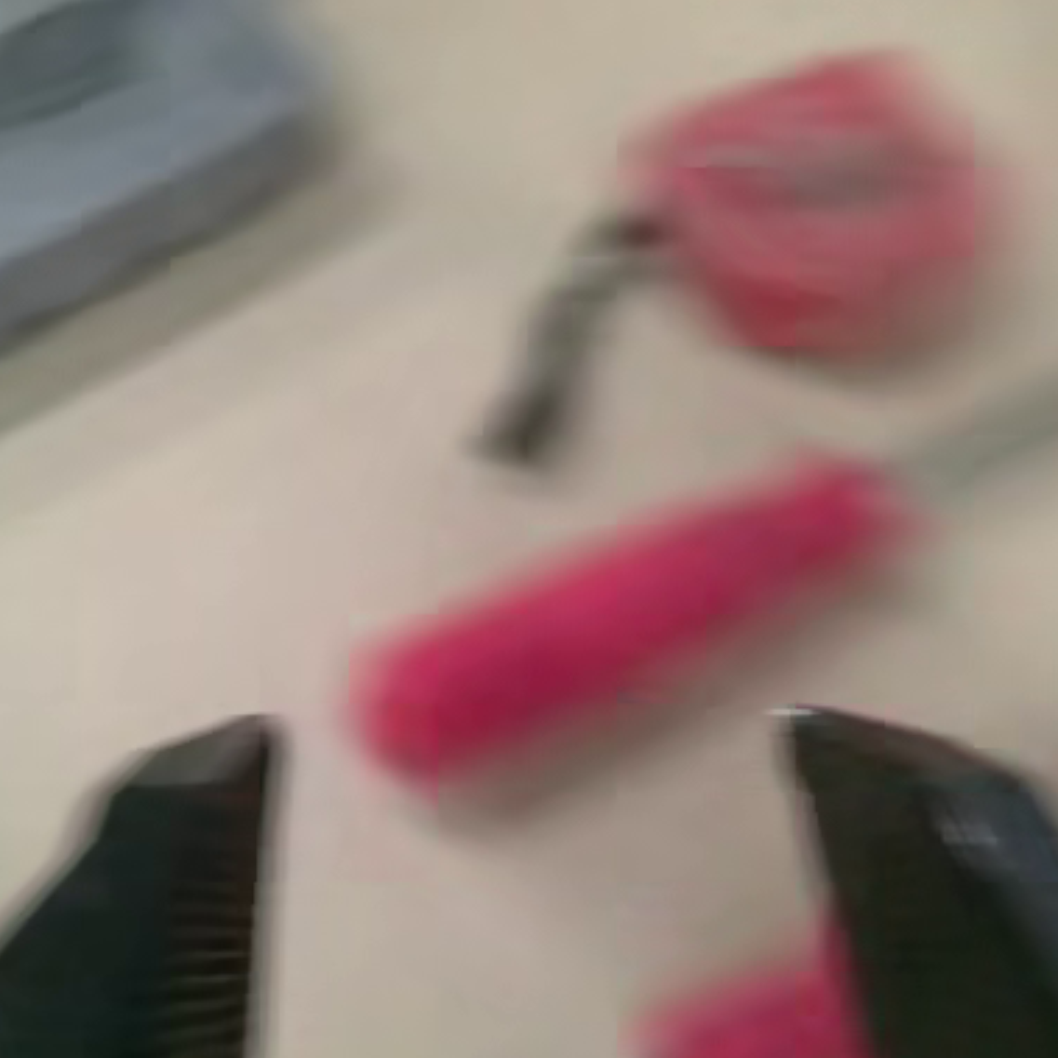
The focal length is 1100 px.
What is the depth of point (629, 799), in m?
0.155
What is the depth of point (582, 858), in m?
0.152
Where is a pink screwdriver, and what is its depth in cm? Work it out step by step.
Pixel: (635, 618)
Opposite edges: (792, 470), (842, 583)
Span in pixels = √((842 - 792)² + (583 - 470)²) = 124 px
Physical span ≈ 1.9 cm
Distance from the camera = focal length × physical span / span in pixels = 1100 × 1.9 / 124 = 16.9 cm
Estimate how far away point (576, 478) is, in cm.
18.3
